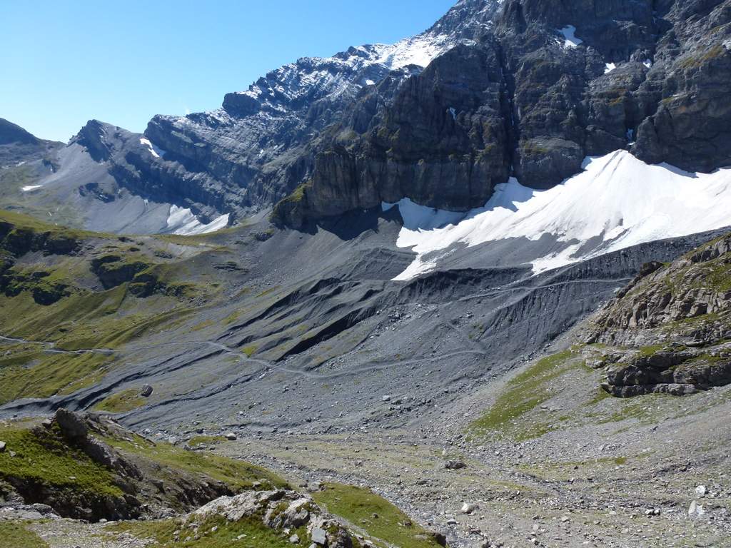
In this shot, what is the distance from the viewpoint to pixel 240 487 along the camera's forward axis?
44.3 meters

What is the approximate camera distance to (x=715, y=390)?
58469 millimetres

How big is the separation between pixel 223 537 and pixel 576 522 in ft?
91.8

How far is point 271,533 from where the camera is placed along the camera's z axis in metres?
25.9

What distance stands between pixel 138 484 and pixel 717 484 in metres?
42.8

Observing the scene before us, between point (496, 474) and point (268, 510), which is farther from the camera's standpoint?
point (496, 474)

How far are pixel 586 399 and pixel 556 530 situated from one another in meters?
34.7

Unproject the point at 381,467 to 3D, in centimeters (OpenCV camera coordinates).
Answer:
(193, 2315, 6494)

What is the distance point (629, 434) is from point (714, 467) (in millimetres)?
13217

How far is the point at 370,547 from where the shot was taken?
25.3 metres

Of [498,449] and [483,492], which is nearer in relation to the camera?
[483,492]

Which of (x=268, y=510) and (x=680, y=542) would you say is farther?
(x=680, y=542)

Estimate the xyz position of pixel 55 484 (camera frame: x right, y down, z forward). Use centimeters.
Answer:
(-1773, 1206, 3097)

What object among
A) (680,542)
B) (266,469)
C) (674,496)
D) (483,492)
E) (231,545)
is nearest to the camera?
(231,545)

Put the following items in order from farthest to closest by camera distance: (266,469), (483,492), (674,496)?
(266,469) → (483,492) → (674,496)

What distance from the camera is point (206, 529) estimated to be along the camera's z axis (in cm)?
2688

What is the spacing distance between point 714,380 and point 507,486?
93.2 ft

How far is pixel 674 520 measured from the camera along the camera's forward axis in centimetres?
3828

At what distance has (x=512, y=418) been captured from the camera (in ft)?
245

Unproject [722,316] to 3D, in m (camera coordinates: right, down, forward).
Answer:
(46.28, 5.51, 70.31)

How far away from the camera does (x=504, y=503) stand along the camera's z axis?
4766 cm

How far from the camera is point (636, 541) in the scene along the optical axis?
3612 centimetres

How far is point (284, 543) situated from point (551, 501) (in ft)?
96.8
